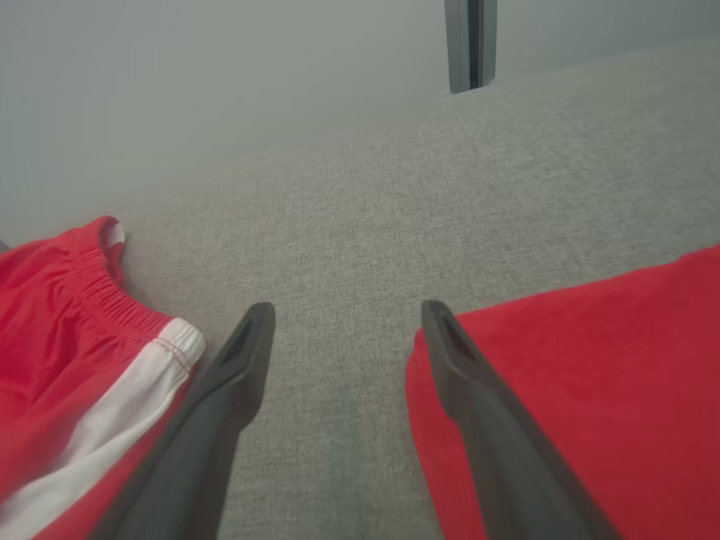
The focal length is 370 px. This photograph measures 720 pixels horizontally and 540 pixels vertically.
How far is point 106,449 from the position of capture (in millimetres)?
123

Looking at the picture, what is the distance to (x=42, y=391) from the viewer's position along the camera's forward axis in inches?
5.64

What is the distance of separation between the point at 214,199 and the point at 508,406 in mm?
260

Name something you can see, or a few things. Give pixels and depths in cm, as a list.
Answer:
- shorts (10, 374): 17.1 cm

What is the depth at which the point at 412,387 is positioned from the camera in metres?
0.13

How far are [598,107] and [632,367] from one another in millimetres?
185

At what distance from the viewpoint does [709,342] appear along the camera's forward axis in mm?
110

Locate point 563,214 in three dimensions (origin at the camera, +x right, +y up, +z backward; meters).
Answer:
(0.093, 0.025, -0.169)

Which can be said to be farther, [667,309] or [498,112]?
[498,112]

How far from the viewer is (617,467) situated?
9.4 cm

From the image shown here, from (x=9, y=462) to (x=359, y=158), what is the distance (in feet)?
0.78

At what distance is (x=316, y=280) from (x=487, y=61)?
0.52 m

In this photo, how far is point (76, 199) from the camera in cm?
66.1

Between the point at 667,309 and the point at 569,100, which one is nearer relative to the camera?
the point at 667,309

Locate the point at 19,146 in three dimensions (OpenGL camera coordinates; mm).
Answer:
(-561, 204, -580)

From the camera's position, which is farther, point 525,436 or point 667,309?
point 667,309

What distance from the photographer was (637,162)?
0.18 m

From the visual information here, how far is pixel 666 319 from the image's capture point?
0.388 ft
